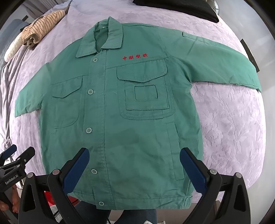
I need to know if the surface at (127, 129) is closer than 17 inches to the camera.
yes
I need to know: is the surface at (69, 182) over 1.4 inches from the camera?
yes
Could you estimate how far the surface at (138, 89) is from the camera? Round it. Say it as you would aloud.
ten inches
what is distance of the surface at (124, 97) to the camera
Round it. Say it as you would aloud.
ten inches
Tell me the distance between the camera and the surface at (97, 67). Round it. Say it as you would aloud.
eleven inches
